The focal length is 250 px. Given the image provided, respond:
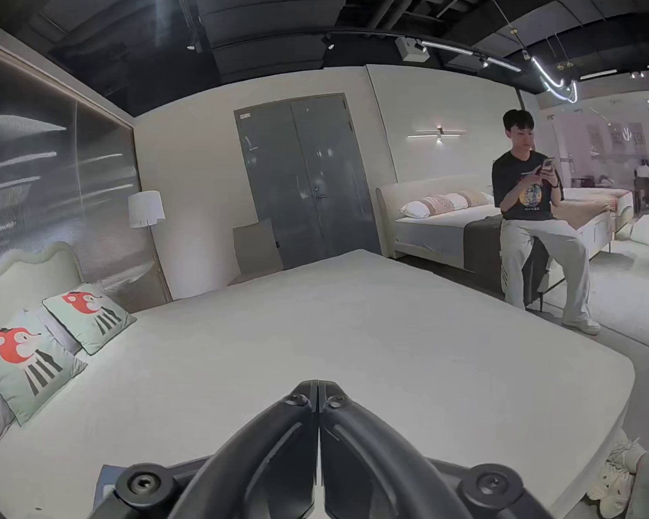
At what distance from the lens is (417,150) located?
10.351 ft

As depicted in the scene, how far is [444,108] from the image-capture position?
314.7 cm

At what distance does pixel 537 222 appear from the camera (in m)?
1.095

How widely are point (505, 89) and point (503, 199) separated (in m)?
4.507

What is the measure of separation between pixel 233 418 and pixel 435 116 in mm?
4144

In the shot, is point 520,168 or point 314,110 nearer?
point 520,168

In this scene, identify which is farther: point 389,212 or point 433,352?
point 389,212

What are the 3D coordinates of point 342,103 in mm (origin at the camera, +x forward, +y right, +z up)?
(2882, 239, 2070)

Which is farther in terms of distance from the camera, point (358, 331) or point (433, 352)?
point (358, 331)

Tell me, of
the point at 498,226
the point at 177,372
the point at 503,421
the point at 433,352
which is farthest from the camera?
the point at 498,226

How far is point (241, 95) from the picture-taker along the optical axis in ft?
8.570

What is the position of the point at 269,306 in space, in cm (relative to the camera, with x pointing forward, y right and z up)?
(89.6, -20.5, -17.3)

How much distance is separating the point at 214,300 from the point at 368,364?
968mm

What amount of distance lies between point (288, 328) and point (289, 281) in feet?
1.765

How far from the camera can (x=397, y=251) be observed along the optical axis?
9.971 feet

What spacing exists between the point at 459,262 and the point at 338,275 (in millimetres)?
1277

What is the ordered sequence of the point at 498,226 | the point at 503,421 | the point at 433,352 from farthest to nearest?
the point at 498,226 > the point at 433,352 > the point at 503,421

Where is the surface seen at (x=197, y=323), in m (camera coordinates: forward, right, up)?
(0.879, -0.503, -0.249)

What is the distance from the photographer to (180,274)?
275.2 cm

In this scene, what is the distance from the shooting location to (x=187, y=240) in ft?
8.954

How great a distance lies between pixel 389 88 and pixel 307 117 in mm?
1305

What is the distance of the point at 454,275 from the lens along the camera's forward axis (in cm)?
204.2

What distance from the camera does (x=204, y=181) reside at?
2.692m
